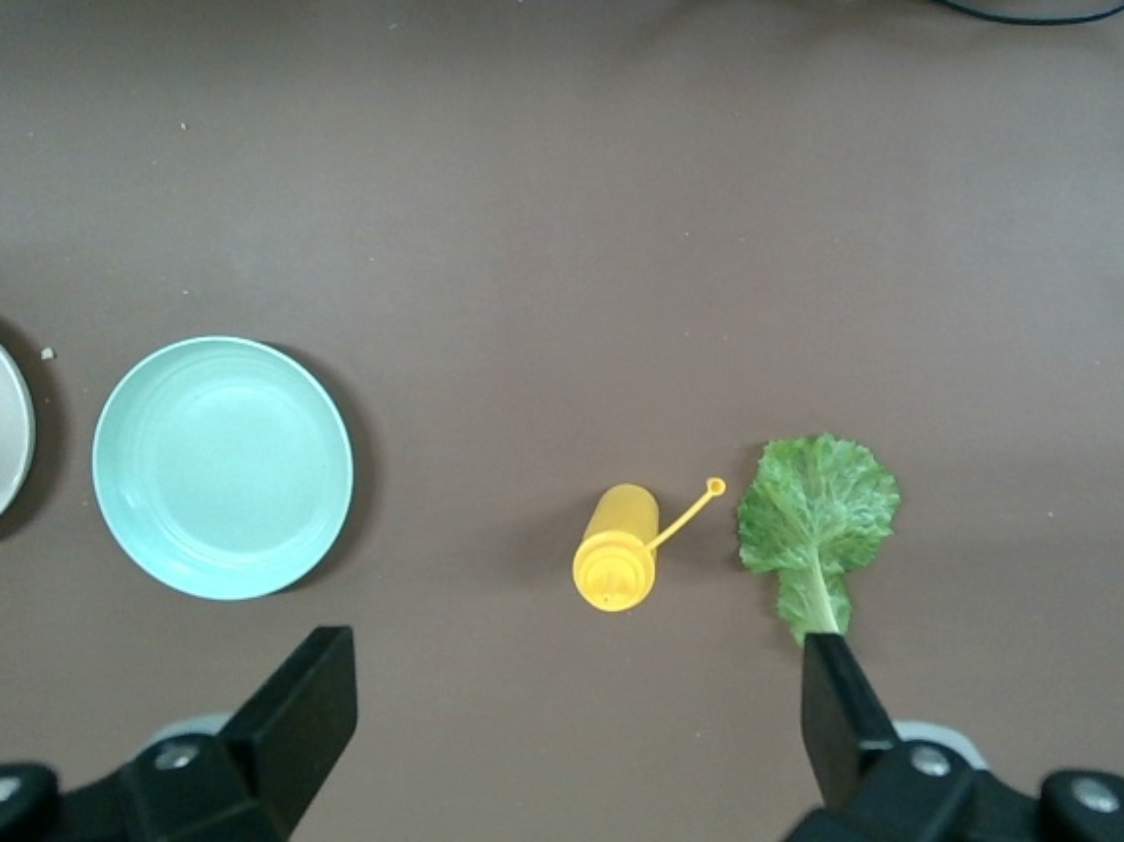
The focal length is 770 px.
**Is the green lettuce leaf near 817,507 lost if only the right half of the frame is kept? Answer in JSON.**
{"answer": "no"}

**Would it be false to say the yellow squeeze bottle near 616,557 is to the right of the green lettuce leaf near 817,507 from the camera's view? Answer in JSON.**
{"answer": "yes"}

